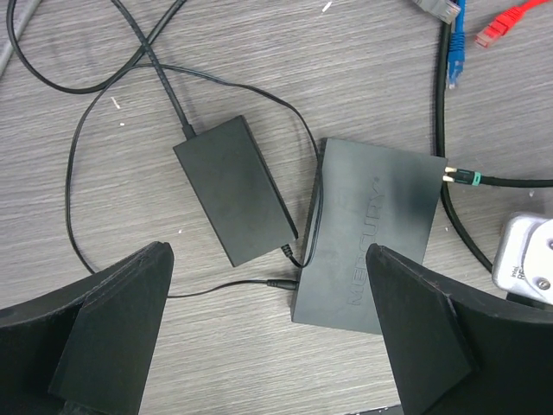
<question>What's the approach distance from the fingertips to the red network plug?</question>
<answer>Approx. 7.7 inches.</answer>
<question>Does the end effector have to travel left to line up with the red network plug? (yes/no)</question>
<answer>no</answer>
